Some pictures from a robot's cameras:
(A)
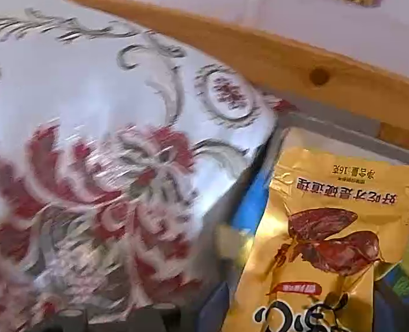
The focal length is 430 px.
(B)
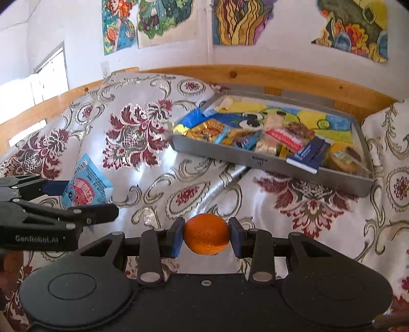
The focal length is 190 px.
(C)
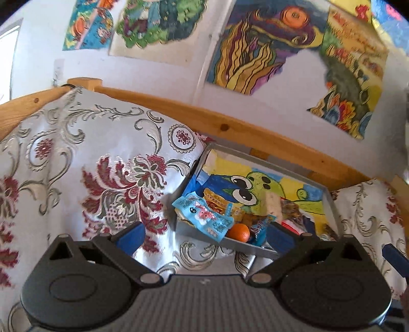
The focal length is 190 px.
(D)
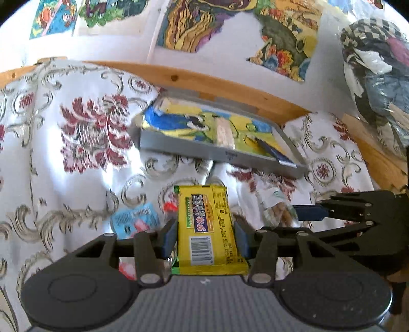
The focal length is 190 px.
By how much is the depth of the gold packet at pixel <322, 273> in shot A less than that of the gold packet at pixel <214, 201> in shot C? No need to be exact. 0.22 meters
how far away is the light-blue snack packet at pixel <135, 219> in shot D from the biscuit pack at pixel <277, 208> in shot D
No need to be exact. 0.18 meters
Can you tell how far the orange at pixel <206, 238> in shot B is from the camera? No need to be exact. 0.12 meters
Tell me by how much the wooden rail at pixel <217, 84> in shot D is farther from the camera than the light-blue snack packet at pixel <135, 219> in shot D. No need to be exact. 0.26 meters
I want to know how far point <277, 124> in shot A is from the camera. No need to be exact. 0.43 meters
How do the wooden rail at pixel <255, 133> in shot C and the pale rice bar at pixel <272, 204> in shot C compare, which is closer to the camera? The pale rice bar
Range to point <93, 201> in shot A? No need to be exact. 0.27 meters
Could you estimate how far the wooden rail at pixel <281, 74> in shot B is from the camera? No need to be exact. 0.41 meters
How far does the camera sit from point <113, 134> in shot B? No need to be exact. 0.36 meters
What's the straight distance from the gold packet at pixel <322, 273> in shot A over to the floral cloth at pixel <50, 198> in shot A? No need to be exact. 0.18 meters
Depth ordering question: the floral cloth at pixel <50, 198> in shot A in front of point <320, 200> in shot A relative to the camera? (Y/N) N
